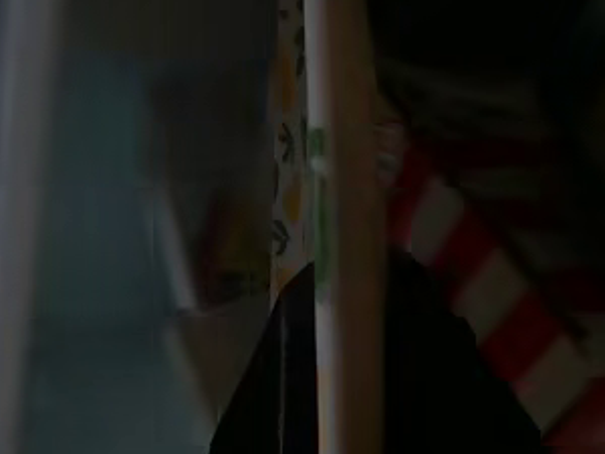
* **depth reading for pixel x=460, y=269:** 19.6 centimetres
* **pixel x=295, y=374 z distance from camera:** 7.6 centimetres
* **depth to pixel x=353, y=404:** 7.3 centimetres
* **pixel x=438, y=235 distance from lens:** 20.2 centimetres
